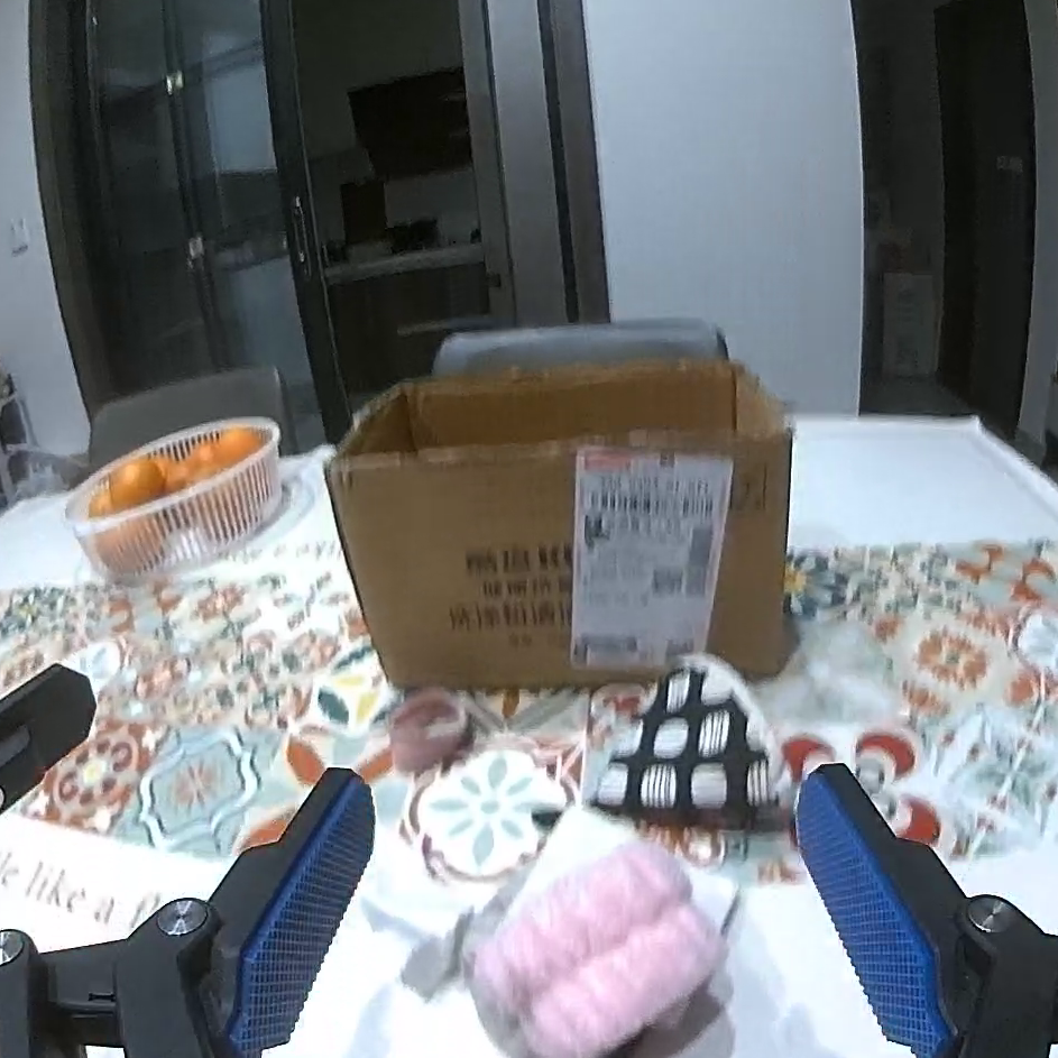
For a two-finger grasp, how wide is the open cardboard box?

22.8 centimeters.

What distance is the black-and-white patterned pouch from the camera at?

30.1 centimeters.

Range to the white plastic basket?

54.6 centimeters.

Depth of the open cardboard box from the viewer?

34.1 centimeters.

